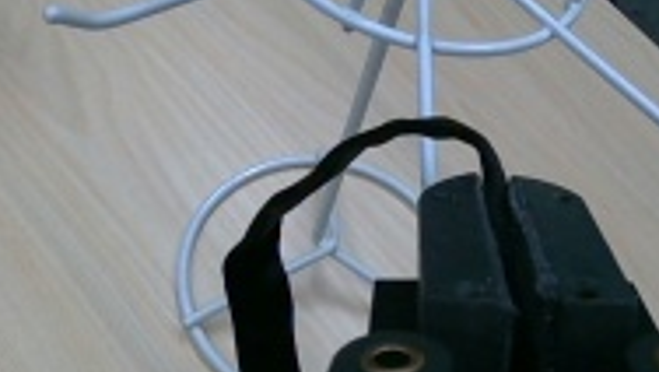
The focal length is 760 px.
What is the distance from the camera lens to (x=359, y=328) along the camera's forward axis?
0.356 m

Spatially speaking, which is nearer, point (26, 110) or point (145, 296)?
point (145, 296)

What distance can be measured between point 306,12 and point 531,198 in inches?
14.91

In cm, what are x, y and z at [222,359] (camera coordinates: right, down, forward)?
(-4.5, 7.5, 33.6)

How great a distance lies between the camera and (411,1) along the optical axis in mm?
485

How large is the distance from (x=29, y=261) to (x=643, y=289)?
0.304 metres

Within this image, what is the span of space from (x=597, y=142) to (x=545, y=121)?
3.5 cm

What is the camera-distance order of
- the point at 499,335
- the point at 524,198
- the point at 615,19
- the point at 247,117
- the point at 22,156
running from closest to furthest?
the point at 499,335, the point at 524,198, the point at 22,156, the point at 247,117, the point at 615,19

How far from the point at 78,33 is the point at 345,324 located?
0.216m

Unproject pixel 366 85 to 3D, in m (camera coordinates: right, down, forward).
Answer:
(0.014, -0.034, 0.264)

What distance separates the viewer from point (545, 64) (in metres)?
0.476

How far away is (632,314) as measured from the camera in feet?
0.241

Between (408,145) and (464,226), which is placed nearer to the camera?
(464,226)

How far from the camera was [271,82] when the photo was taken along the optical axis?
43.1 centimetres

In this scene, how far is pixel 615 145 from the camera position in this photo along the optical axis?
449 millimetres

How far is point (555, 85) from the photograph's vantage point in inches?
18.41

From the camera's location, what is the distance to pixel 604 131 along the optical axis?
453 millimetres
